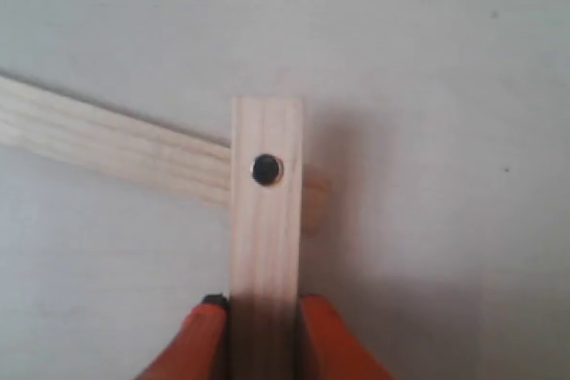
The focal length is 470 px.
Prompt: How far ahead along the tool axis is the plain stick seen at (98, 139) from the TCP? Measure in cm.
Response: Estimated 2.7 centimetres.

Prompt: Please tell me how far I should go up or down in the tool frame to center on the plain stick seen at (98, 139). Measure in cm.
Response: The TCP, moving up or down in the gripper frame to center on the plain stick seen at (98, 139), needs to go 4.3 centimetres up.

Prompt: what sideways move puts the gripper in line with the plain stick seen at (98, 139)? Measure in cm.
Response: 4.6 centimetres to the left to line up with the plain stick seen at (98, 139).

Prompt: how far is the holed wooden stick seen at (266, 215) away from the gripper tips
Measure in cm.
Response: About 3.3 centimetres from the holed wooden stick seen at (266, 215).

